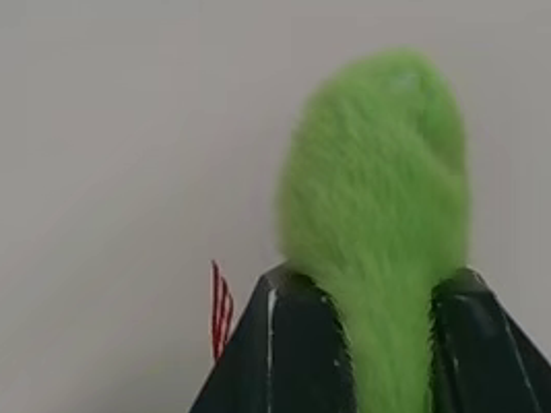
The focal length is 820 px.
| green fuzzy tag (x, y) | column 380, row 157 |
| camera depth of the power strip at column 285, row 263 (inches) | can't see any power strip |
